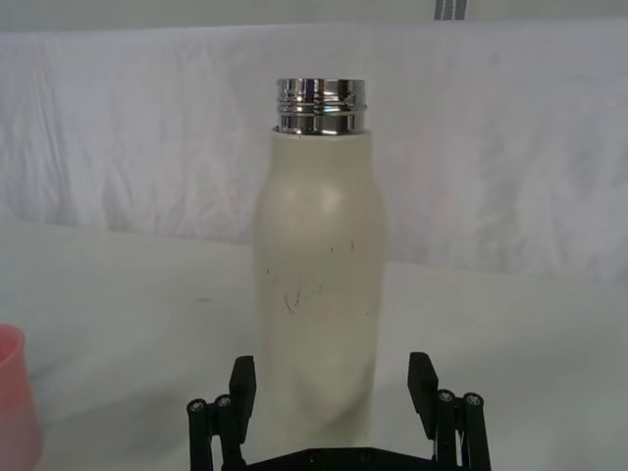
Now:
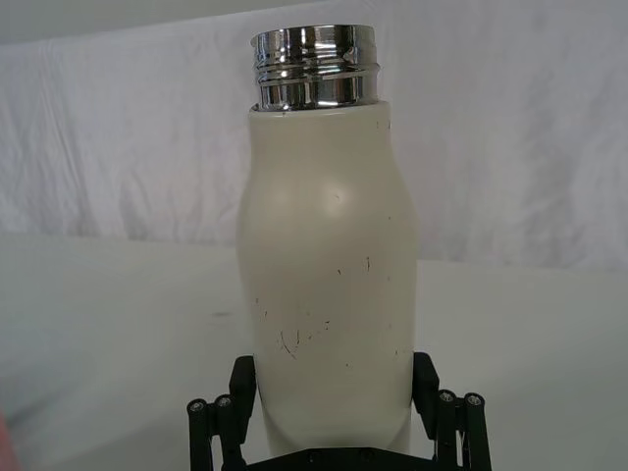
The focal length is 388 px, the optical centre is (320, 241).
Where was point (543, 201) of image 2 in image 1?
[493, 214]
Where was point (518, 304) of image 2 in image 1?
[466, 301]
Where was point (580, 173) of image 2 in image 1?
[524, 191]
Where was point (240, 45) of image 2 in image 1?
[232, 56]
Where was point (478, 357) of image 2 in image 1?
[429, 342]
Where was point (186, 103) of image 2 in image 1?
[176, 105]
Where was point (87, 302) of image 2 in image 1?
[74, 286]
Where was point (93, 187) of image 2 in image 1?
[76, 178]
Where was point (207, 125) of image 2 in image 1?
[195, 126]
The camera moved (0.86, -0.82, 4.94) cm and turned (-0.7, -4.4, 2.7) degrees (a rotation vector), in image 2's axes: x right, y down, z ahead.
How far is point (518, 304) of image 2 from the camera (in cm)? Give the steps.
Match in image 1: (466, 301)
Lens distortion: small
Without the rotation = (466, 301) rotated by (0.7, 4.4, -2.7) degrees = (503, 290)
Parallax in x = 503 − 518 = -15 px
Pixels from centre = 503 − 320 = 183 px
Depth = (focal length × move right − pixels from centre × move ahead) / parallax = (388 × 0.86 − 183 × 4.94) / (-15) = (333.68 − 904.02) / (-15) = -570.34 / (-15) = 38.0 cm
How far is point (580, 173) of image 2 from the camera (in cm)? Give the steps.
Match in image 1: (524, 191)
Lens distortion: small
Without the rotation = (524, 191) rotated by (0.7, 4.4, -2.7) degrees = (561, 173)
Parallax in x = 561 − 580 = -19 px
Pixels from centre = 561 − 320 = 241 px
Depth = (focal length × move right − pixels from centre × move ahead) / parallax = (388 × 0.86 − 241 × 4.94) / (-19) = (333.68 − 1190.54) / (-19) = -856.86 / (-19) = 45.1 cm
